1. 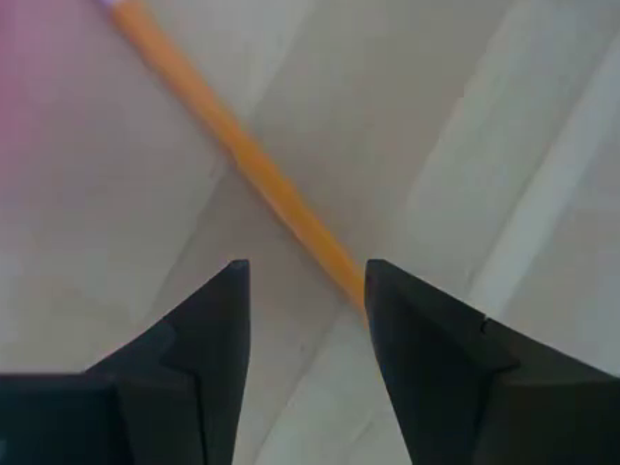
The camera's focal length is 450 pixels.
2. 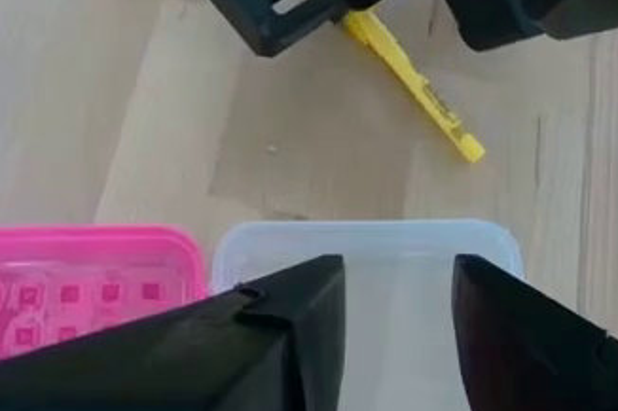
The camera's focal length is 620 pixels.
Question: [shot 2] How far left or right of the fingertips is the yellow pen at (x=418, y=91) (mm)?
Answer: Approximately 38 mm to the right.

